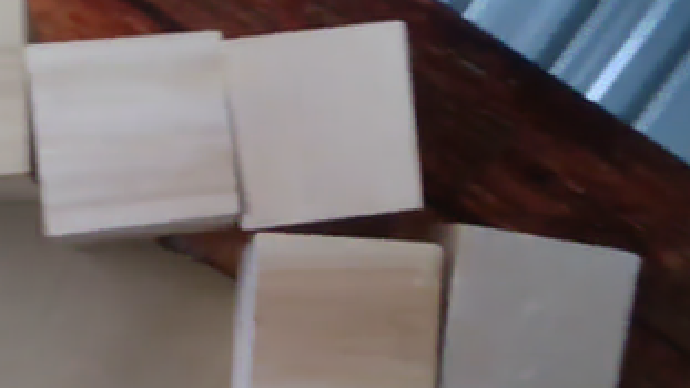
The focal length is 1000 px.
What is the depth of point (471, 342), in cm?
32.8
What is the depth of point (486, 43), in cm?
38.3
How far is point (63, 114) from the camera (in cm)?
30.7
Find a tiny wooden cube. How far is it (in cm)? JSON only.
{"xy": [538, 291], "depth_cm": 32.9}
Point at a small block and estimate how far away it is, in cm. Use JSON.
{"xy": [336, 293], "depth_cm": 32.0}
